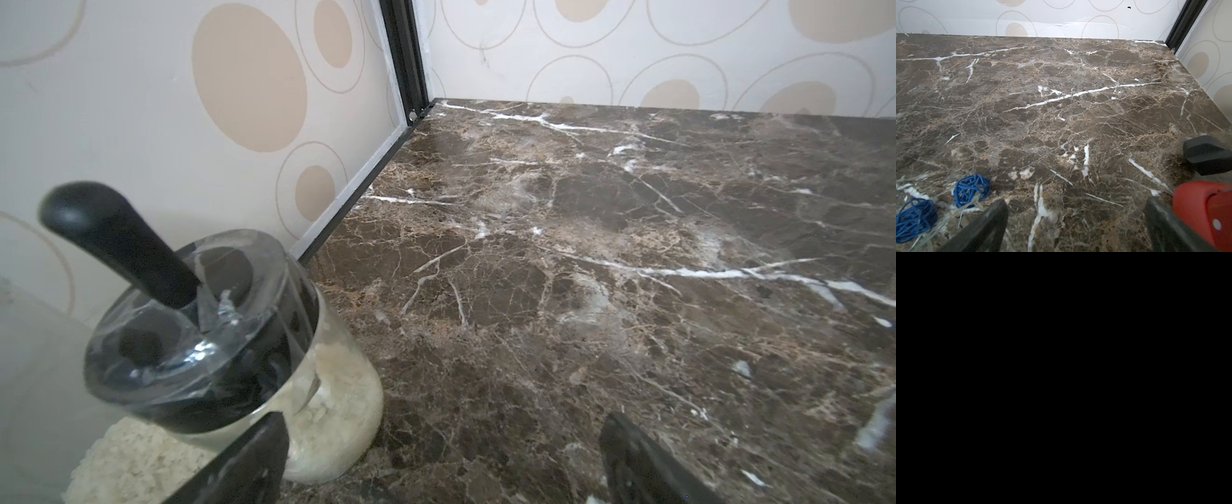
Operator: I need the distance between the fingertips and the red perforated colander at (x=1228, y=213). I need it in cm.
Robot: 10.4cm
